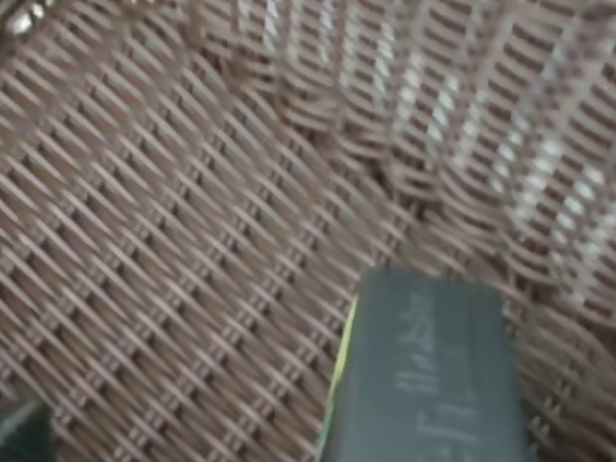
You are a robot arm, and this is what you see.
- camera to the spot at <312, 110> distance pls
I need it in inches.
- Estimated at 11.1in.
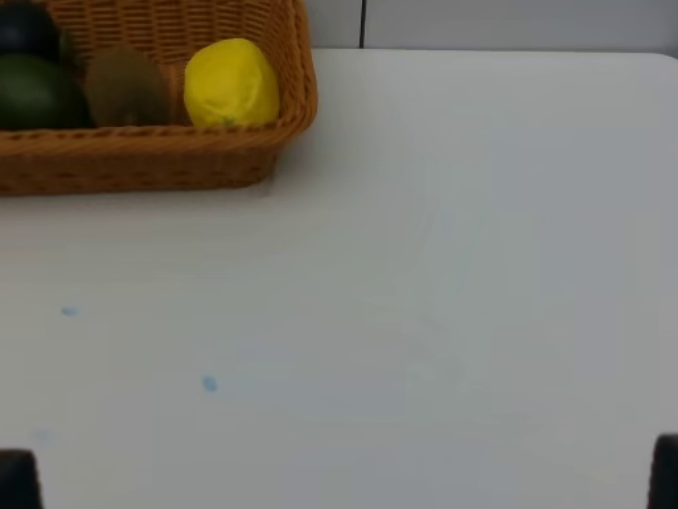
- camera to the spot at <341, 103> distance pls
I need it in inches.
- Estimated at 22.1in.
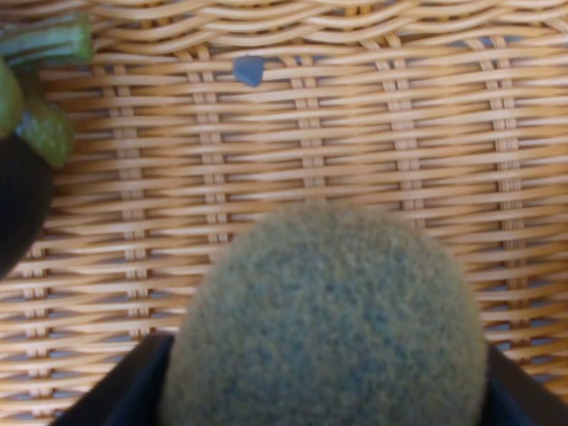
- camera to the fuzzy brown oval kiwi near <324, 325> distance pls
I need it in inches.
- Estimated at 3.9in.
